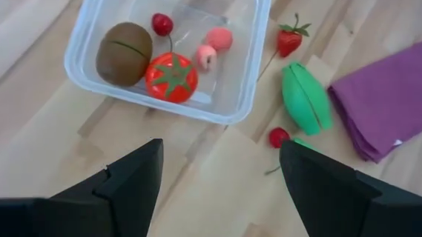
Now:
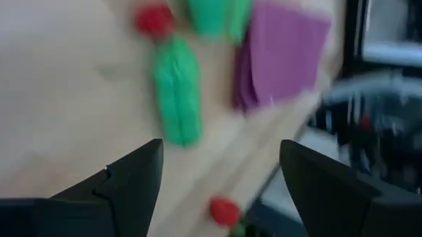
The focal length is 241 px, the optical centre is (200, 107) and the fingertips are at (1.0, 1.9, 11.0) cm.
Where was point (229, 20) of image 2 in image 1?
[320, 121]
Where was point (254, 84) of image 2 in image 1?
[366, 139]
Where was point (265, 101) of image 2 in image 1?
[384, 147]
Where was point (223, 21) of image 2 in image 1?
[317, 122]
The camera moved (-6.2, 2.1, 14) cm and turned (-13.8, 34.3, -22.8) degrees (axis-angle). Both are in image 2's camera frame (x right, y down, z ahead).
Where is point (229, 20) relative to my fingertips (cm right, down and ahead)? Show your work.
In image 1: (320, 121)
Lens distortion: small
Corrected for the turn = (320, 121) rotated by (13.8, -34.3, 22.8) degrees = (168, 78)
Parallax in x = 168 - 229 = -61 px
Pixels from centre = 168 - 200 = -32 px
Depth = (focal length × move right - pixels from centre × move ahead) / parallax = (241 × (-6.2) - (-32) × 14) / (-61) = (-1494.2 - (-448)) / (-61) = -1046.2 / (-61) = 17.2 cm
Right of the camera = (x - centre x) × depth / focal length = (229 - 200) × 17.2 / 241 = 2.1 cm
Down from the camera = (y - centre y) × depth / focal length = (20 - 107) × 17.2 / 241 = -6.2 cm
From the fingertips = (right, down, depth) - fingertips = (2.1, -6.2, 17.2) - (1.0, 1.9, 11.0) = (1.1, -8.1, 6.2) cm
If I closed now, would that point be between the fingertips? no
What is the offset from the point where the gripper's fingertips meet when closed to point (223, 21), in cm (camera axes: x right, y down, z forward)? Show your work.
In image 1: (317, 122)
Lens distortion: small
Corrected for the turn = (317, 122) rotated by (13.8, -34.3, 22.8) degrees = (165, 77)
Parallax in x = 165 - 223 = -58 px
Pixels from centre = 165 - 200 = -35 px
Depth = (focal length × move right - pixels from centre × move ahead) / parallax = (241 × (-6.2) - (-35) × 14) / (-58) = (-1494.2 - (-490)) / (-58) = -1004.2 / (-58) = 17.3 cm
Right of the camera = (x - centre x) × depth / focal length = (223 - 200) × 17.3 / 241 = 1.7 cm
Down from the camera = (y - centre y) × depth / focal length = (21 - 107) × 17.3 / 241 = -6.2 cm
From the fingertips = (right, down, depth) - fingertips = (1.7, -6.2, 17.3) - (1.0, 1.9, 11.0) = (0.7, -8.1, 6.3) cm
If I closed now, would that point be between the fingertips? no
